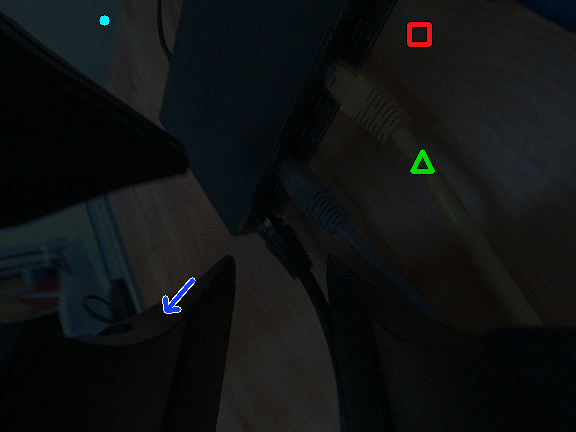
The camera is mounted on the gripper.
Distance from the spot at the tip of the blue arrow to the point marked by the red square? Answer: 0.113 metres
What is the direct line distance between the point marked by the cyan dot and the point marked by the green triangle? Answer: 0.376 metres
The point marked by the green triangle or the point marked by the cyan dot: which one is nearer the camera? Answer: the point marked by the green triangle
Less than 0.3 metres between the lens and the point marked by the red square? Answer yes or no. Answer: yes
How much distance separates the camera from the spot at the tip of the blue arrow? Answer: 0.086 metres
